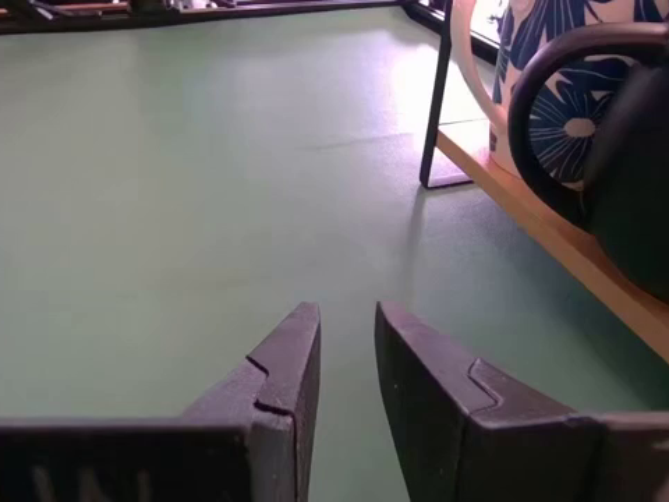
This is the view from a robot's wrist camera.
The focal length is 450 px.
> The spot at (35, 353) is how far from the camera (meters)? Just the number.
0.208
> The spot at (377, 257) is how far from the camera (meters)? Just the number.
0.273
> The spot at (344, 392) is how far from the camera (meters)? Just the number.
0.203
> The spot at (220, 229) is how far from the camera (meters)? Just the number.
0.287
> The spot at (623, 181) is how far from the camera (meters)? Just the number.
0.170
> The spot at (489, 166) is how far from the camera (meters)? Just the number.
0.262
